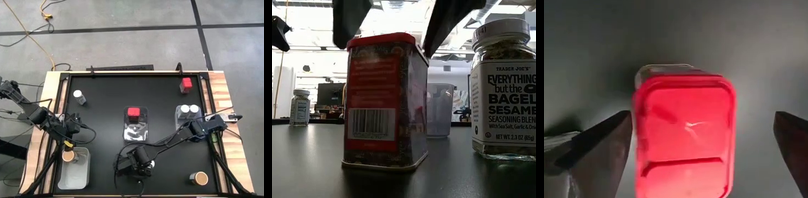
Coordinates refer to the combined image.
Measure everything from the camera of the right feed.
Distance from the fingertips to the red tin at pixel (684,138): 1.4cm.
